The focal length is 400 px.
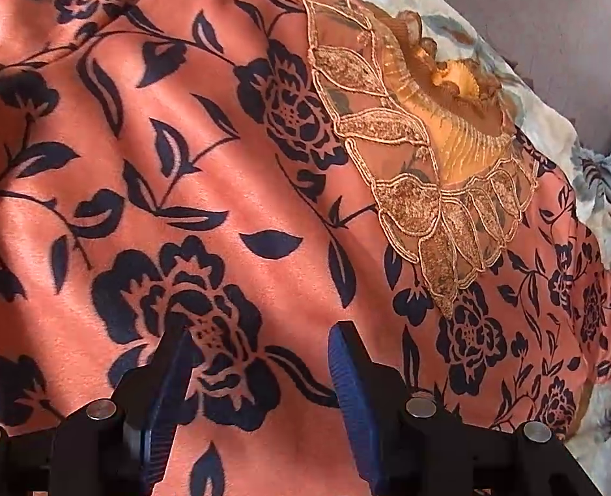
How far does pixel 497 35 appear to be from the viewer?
1.407 ft

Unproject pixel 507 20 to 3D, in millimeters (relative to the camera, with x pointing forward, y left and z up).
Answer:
(414, -272, 285)

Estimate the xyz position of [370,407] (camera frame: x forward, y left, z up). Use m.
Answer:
(0.082, -0.015, -0.034)

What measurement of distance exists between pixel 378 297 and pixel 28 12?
20.3 centimetres

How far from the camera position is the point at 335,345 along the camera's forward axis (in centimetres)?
11.2

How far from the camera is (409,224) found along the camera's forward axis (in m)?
0.19

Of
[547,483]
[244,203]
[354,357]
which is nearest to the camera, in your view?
[547,483]

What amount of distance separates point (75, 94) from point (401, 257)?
0.512 ft

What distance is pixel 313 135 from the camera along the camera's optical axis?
0.17 m

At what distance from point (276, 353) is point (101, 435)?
3.19 inches

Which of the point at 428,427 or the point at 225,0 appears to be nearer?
the point at 428,427

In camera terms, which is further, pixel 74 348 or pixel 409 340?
pixel 409 340

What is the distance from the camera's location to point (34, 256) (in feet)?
0.37

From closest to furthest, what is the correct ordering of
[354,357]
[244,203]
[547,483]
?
[547,483]
[354,357]
[244,203]

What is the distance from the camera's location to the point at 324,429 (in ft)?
0.46

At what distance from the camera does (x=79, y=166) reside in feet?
0.41

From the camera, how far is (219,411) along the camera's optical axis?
0.13 m

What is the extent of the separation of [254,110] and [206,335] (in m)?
0.09

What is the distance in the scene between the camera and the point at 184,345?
0.10 meters

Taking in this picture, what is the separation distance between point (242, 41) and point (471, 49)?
243 mm

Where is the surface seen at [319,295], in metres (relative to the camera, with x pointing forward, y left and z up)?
(0.148, -0.005, -0.018)

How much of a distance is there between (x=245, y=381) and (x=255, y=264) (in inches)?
1.64

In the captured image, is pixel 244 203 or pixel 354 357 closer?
pixel 354 357
